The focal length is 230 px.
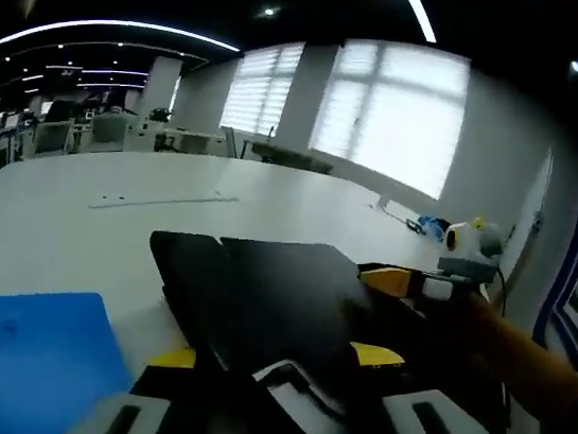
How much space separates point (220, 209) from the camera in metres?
0.385

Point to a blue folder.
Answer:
(21,362)

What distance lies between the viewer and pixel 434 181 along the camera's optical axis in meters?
1.861

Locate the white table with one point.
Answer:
[48, 223]

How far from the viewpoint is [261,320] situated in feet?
0.370

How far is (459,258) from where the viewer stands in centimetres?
20.6

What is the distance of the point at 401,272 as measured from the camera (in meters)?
0.200

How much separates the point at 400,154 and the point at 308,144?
4.018ft

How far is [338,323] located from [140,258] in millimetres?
199

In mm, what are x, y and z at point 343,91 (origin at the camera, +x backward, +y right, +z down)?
(-2455, 684, -1586)

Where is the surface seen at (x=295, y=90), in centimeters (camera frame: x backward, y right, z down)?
(-296.6, 11.2, -188.6)

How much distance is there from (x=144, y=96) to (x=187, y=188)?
5.969 meters

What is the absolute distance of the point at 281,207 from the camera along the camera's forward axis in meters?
0.500

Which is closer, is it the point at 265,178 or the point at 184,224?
the point at 184,224

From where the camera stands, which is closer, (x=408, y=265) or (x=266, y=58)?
(x=408, y=265)

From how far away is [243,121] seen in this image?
12.725 ft

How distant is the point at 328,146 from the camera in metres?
2.691

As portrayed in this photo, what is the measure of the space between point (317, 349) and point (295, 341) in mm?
14

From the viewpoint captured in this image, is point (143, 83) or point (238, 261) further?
point (143, 83)
